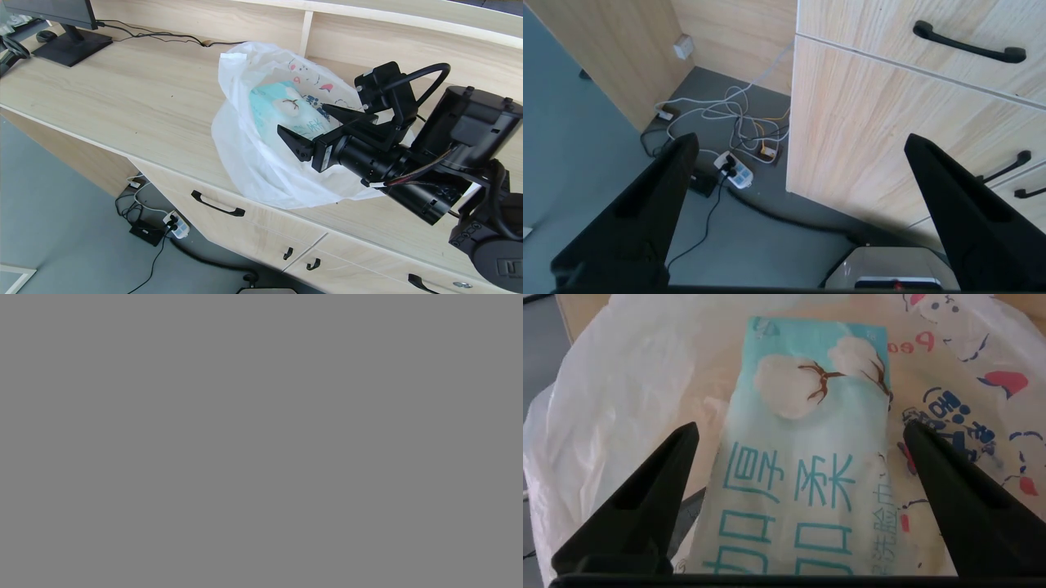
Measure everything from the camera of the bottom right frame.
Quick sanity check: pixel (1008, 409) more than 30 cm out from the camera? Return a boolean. false
